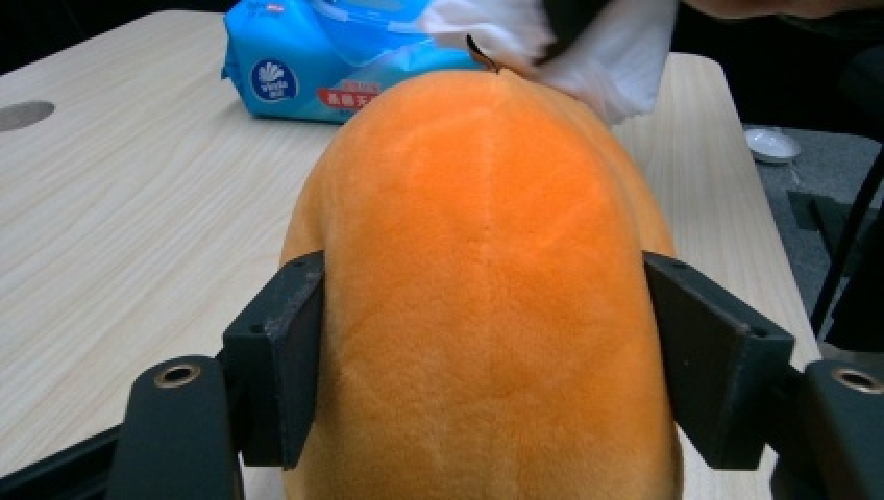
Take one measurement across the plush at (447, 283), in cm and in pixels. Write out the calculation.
Physical size ~ 5.8 cm
Edges: (326, 285), (645, 282)
Size in pixels = sqrt((645 - 326)**2 + (285 - 282)**2) = 319 px
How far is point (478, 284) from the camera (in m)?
0.070
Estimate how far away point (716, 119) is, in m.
0.316
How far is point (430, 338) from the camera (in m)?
0.069
